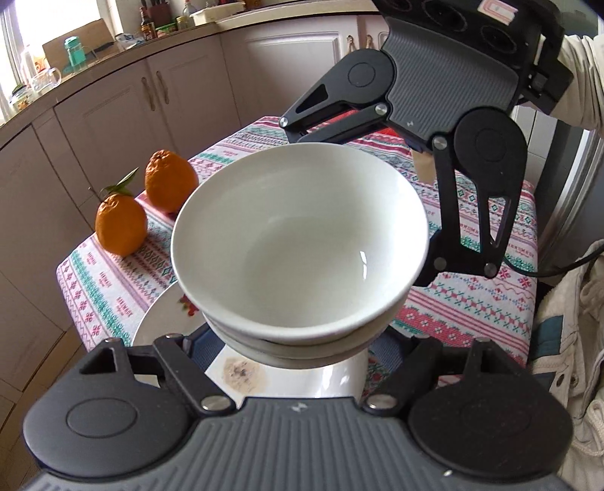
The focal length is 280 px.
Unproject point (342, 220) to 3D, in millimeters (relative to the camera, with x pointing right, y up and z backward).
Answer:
(24, 18, -153)

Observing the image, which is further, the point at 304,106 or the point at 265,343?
the point at 304,106

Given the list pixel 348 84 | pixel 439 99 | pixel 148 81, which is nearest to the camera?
pixel 439 99

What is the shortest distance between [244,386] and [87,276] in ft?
0.950

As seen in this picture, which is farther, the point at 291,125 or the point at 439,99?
the point at 291,125

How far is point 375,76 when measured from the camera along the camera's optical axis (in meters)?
0.140

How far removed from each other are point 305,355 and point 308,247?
0.071m

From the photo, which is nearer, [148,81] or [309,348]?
[309,348]

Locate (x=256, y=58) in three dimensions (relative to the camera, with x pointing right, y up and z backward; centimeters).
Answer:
(-17.0, 79.1, -93.3)

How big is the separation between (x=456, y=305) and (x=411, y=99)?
189mm

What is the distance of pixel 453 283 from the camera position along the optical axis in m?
0.250

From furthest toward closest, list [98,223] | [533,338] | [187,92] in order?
[187,92] > [98,223] > [533,338]

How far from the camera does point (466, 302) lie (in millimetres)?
232

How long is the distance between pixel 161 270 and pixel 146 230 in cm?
7.6

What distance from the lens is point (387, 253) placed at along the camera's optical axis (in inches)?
5.08

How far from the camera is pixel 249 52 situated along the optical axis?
926 millimetres

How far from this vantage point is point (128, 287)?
0.980ft

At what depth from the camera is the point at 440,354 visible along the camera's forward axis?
0.091 meters

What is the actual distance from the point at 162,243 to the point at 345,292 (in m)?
0.294

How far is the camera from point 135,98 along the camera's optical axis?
766 mm

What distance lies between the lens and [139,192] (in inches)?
37.08

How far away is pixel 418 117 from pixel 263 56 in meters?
1.076

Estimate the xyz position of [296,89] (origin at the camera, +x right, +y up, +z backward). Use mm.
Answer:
(-8, 638, -962)
